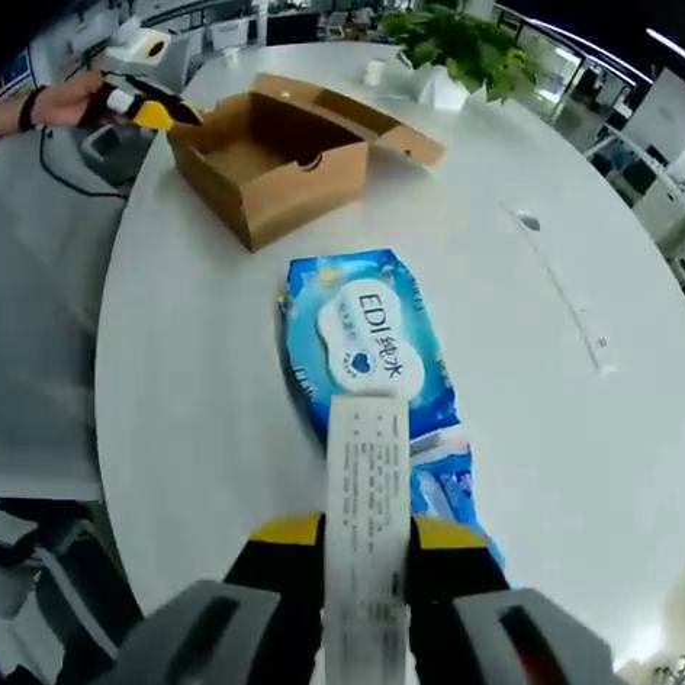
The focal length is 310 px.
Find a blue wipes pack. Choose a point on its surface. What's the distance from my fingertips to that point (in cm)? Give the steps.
Where the fingertips would meet: pixel (393, 498), depth ≈ 12.8 cm
Blue wipes pack: pixel (356, 318), depth ≈ 24.0 cm
Forward = object depth - fingertip depth = 24.0 - 12.8 = 11.2 cm
Right of the fingertips ≈ -2.0 cm
Down from the fingertips ≈ -9.9 cm
Total distance = √(forward² + right² + down²) = √(11.2² + (-2.0)² + (-9.9)²) = 15.1 cm
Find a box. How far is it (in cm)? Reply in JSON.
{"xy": [275, 158], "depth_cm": 35.4}
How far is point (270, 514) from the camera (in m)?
0.215
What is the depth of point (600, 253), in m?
0.406
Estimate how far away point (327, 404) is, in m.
0.217
